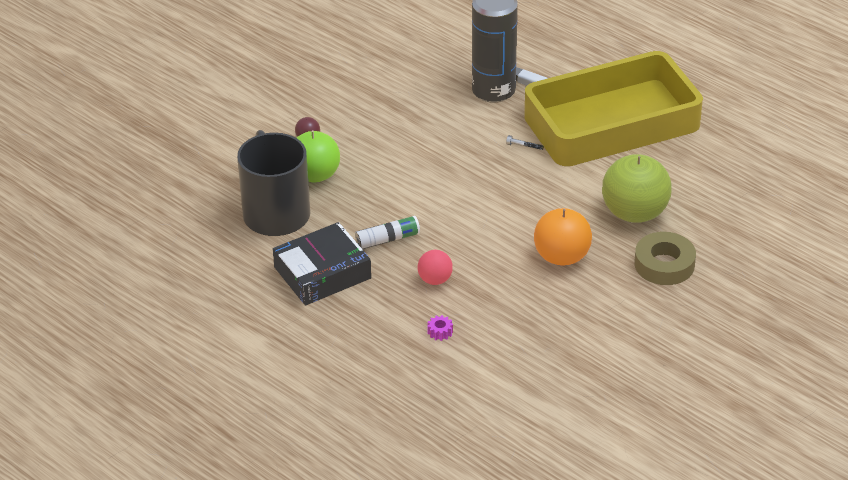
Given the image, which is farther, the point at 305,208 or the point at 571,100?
the point at 571,100

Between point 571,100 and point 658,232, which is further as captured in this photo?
point 571,100

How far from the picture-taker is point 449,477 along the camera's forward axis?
200.1 cm

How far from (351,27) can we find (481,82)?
0.225 meters

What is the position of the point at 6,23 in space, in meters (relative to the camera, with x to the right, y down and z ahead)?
(-0.529, -0.274, 2.574)

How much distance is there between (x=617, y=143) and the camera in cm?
235.8

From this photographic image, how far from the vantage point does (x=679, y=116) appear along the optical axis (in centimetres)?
236.9

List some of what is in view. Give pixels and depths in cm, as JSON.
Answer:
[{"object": "ball", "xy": [435, 267], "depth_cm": 218.0}, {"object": "mug", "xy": [274, 183], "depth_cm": 221.7}]

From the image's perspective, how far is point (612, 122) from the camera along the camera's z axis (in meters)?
2.406

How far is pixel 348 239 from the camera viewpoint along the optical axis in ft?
7.276

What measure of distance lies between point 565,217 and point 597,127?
183 mm

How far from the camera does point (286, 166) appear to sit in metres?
2.293

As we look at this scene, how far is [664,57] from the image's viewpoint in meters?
2.437

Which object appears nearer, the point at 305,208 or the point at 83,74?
the point at 305,208

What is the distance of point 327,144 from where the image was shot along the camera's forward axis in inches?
90.84

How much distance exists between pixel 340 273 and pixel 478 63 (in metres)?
0.367

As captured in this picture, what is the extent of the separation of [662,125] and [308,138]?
41.4cm

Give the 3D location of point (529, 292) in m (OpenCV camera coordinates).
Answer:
(0.114, 0.057, 2.196)
